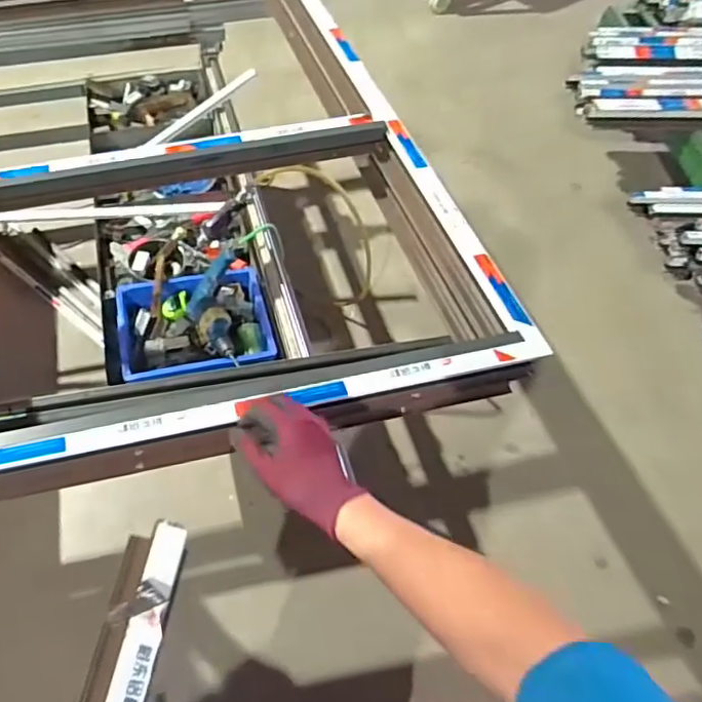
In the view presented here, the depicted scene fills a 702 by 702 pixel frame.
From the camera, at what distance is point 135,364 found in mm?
1251

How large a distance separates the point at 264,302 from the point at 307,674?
3.025ft

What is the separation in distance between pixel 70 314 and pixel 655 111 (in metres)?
2.376

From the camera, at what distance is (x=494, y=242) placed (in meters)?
2.724

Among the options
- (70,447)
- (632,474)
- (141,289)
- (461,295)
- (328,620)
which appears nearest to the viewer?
(70,447)

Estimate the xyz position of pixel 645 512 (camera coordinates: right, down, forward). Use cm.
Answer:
(79.6, 44.7, 194.5)

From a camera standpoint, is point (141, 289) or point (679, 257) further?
point (679, 257)

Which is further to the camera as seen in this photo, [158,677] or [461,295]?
[158,677]

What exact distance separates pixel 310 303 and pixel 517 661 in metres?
1.932

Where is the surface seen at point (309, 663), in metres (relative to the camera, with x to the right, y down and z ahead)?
(-0.117, 0.766, 1.526)

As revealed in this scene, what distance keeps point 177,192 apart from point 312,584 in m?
1.127

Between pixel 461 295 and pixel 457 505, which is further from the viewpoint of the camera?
pixel 457 505

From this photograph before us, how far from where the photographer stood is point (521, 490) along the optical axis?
1830 millimetres

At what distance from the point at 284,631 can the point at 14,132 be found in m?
1.807

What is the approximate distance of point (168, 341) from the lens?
132.9cm

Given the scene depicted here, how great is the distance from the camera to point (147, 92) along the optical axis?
1.837 m

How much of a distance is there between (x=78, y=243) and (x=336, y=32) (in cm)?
124.2

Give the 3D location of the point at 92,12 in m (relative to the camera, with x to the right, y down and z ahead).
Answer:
(-0.987, -1.313, 2.040)

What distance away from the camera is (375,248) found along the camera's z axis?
2.448m

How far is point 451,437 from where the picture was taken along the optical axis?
6.602 ft

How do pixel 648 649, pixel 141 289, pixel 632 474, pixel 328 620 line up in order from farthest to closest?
pixel 632 474
pixel 648 649
pixel 328 620
pixel 141 289

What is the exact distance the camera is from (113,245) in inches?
58.77

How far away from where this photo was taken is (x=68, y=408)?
907mm
